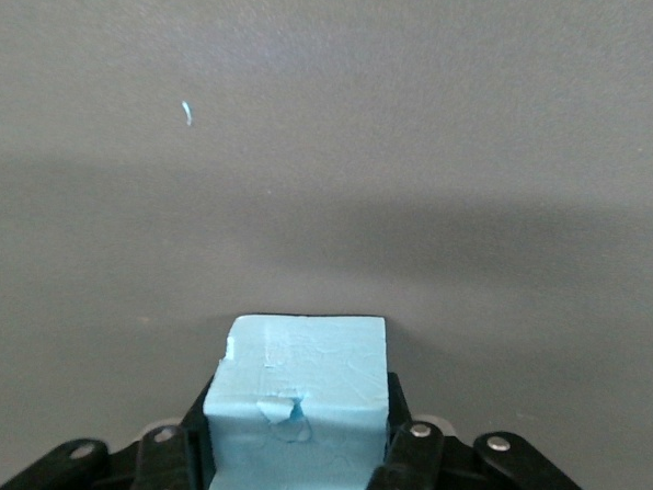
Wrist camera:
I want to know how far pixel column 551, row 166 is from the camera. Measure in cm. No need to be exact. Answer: Along the camera's viewing axis, pixel column 551, row 166 is 16 centimeters out.
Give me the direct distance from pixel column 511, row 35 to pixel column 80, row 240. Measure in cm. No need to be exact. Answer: Taking depth into account, pixel column 511, row 35 and pixel column 80, row 240 are 18 centimeters apart.
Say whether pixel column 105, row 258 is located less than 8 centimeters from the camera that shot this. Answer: no
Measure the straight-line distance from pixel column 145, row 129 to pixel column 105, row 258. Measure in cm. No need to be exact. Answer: Pixel column 145, row 129 and pixel column 105, row 258 are 6 centimeters apart.
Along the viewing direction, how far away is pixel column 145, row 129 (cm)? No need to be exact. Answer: The z-distance from the camera to pixel column 145, row 129 is 16 centimeters.
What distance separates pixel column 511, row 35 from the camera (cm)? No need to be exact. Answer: The distance between the lens and pixel column 511, row 35 is 14 centimeters.
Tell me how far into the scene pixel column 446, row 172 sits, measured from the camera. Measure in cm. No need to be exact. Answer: From where the picture was taken, pixel column 446, row 172 is about 16 centimeters away.
